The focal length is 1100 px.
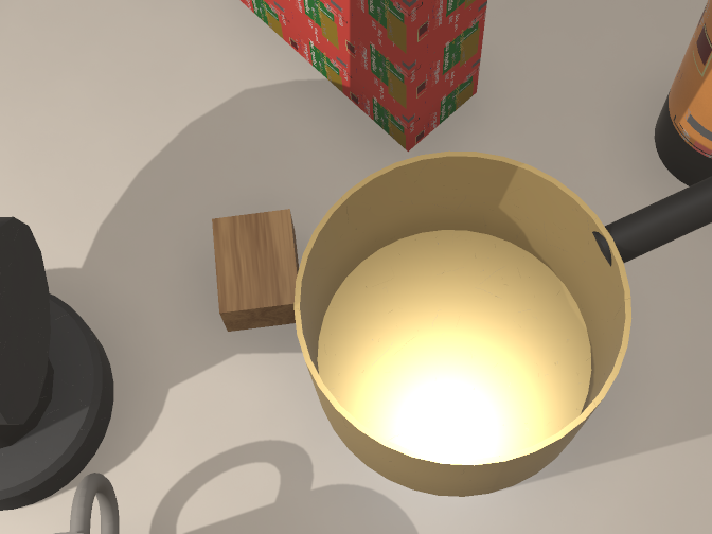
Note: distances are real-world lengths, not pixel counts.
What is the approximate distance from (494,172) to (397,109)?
0.091 metres

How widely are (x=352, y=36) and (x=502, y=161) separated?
123 millimetres

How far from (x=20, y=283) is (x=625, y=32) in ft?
1.405

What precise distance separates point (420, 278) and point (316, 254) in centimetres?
9.7

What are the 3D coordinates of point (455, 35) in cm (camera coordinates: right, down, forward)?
(5.6, -13.1, 62.6)

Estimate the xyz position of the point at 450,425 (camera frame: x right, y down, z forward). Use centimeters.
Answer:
(5.4, 9.0, 63.1)

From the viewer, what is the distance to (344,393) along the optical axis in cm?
64.0

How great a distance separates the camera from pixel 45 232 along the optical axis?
2.268 ft

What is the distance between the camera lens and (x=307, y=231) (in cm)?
68.4

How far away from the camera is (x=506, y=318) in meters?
0.654

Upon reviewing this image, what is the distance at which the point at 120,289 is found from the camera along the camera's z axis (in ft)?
2.213

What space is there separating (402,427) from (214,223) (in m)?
0.163

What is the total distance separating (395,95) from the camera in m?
0.654

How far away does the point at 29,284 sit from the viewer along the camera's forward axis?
0.531 metres

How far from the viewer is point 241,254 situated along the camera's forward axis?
0.644 metres

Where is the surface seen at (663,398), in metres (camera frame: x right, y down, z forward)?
(0.175, 0.075, 0.636)

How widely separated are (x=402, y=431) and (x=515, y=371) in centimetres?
7.5

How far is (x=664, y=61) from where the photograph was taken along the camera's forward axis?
0.720 m
